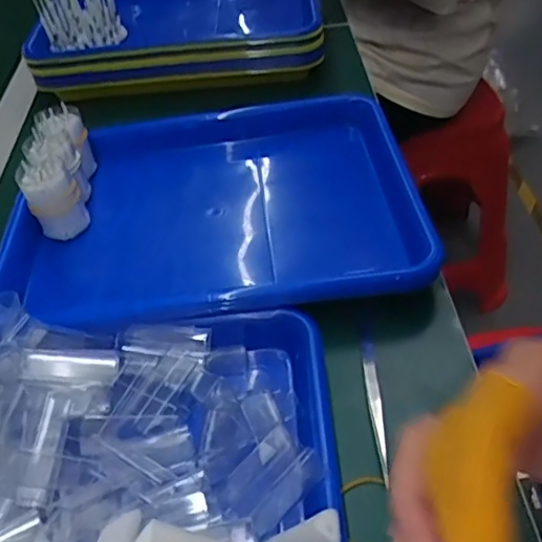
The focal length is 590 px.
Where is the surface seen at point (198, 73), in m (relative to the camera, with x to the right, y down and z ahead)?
(-0.086, -0.233, 0.701)

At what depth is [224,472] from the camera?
34.5cm

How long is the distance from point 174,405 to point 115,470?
0.192ft

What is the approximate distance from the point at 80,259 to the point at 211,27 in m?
0.696

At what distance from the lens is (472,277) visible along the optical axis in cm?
134.8

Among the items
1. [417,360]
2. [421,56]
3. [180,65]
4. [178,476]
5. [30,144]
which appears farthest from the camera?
[421,56]

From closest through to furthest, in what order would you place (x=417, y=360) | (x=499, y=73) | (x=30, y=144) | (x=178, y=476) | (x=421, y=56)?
(x=178, y=476)
(x=417, y=360)
(x=30, y=144)
(x=421, y=56)
(x=499, y=73)

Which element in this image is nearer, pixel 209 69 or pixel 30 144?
pixel 30 144

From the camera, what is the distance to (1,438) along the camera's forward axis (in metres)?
0.334

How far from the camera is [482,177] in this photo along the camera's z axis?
125.1cm

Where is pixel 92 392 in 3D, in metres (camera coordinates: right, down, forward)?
(-0.106, 0.072, 0.358)

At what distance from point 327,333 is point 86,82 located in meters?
0.468

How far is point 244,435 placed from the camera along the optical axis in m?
0.349

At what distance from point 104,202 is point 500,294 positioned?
105.6cm

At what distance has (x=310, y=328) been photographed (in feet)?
1.322

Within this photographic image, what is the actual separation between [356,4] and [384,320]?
0.755m

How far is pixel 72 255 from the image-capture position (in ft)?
1.755

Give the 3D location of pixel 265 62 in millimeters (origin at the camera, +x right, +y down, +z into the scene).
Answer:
(-6, -241, 683)

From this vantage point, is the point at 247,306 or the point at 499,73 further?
the point at 499,73

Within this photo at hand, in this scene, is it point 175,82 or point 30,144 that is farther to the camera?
point 175,82

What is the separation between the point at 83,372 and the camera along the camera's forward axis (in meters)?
0.371

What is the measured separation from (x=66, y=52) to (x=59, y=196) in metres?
0.293

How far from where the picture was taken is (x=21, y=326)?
394 millimetres
